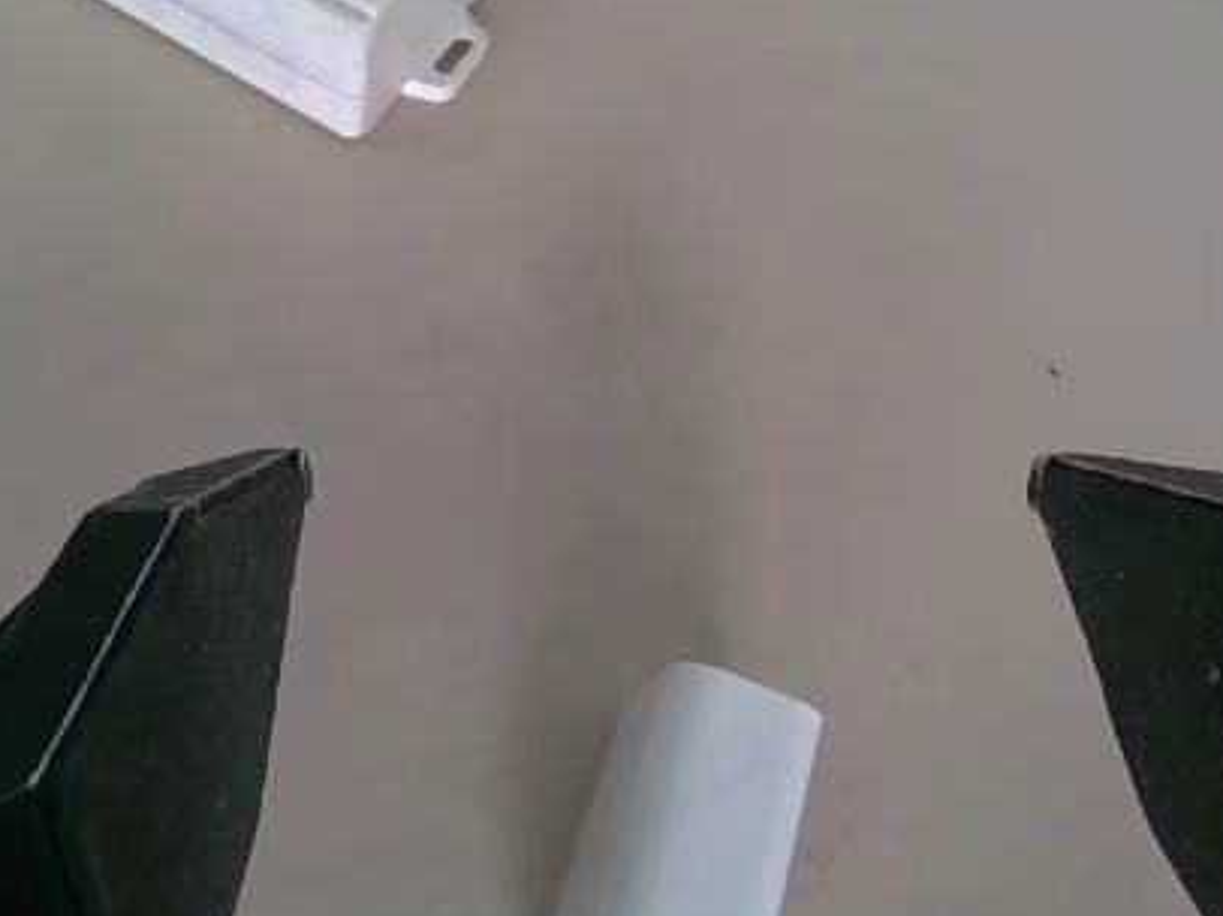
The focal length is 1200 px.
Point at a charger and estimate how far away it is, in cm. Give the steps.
Position in the image: (685, 842)
Endpoints: (582, 826), (785, 894)
Size in pixels = √((785 - 582)² + (894 - 826)²) = 214 px
Actual size ≈ 3.1 cm
Distance = focal length · actual size / size in pixels = 1200 · 3.1 / 214 = 17.4 cm
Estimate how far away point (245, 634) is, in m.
0.086
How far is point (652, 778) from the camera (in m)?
0.170
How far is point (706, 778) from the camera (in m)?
0.170
